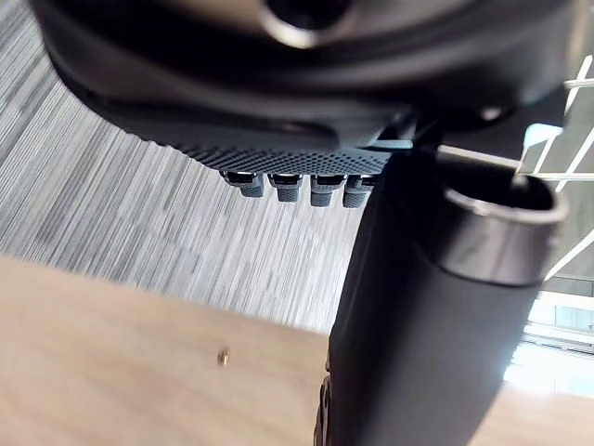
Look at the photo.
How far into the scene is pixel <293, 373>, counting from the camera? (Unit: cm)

roughly 12.6 centimetres

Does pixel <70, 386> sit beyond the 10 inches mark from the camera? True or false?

false

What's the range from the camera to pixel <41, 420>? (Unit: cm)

roughly 14.8 centimetres

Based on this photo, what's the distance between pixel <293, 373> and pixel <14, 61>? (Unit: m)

roughly 0.762 metres

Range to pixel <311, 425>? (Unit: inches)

roughly 4.4 inches

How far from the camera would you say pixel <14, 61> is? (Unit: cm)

roughly 49.7 centimetres

